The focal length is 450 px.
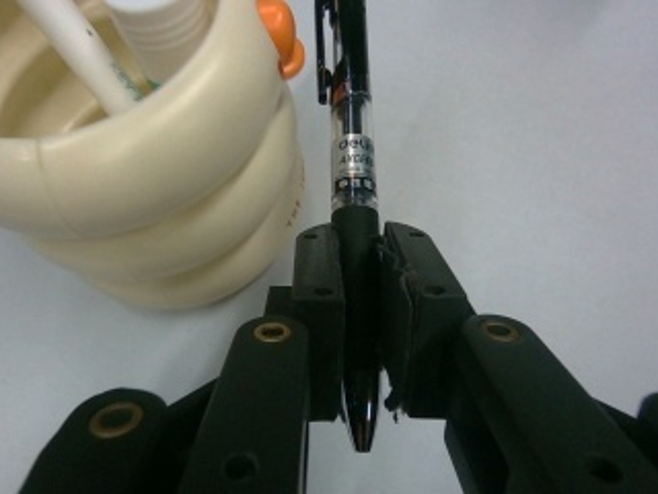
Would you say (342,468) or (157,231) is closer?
(157,231)

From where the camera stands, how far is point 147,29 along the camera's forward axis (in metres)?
0.112

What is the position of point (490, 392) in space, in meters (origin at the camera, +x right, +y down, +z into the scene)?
(0.022, 0.020, 0.061)

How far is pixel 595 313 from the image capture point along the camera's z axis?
173 mm

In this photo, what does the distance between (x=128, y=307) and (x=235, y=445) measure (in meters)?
0.150

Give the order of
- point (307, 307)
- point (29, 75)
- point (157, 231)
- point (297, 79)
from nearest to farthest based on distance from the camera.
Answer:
point (307, 307) < point (157, 231) < point (29, 75) < point (297, 79)

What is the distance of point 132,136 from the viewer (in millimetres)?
96

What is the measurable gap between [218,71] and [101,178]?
0.036 m

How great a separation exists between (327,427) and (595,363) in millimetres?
101

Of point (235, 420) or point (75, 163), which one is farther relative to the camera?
point (75, 163)

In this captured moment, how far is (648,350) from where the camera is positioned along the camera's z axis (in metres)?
0.167

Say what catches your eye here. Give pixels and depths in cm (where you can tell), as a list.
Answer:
- orange beak [280,33]: 11.6 cm
- clear barrel [350,155]

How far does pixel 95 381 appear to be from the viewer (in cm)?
17.0

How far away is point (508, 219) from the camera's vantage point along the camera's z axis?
19.0 centimetres

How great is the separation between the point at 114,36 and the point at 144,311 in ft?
0.344

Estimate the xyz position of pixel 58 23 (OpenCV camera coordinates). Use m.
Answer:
(-0.076, -0.063, 0.122)

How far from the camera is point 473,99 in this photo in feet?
0.709

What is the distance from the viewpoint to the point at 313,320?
75 millimetres
